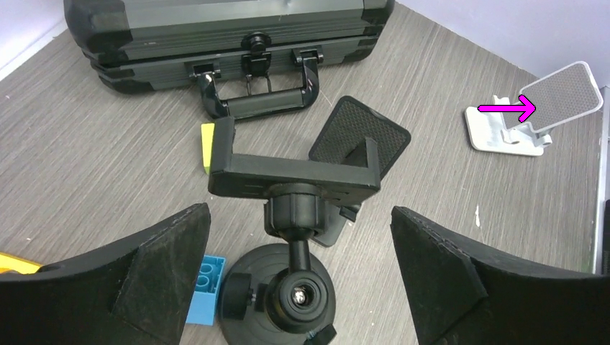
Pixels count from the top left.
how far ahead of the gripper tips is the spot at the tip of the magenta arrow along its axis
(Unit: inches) 9 inches
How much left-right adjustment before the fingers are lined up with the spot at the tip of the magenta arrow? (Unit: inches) 11 inches to the right
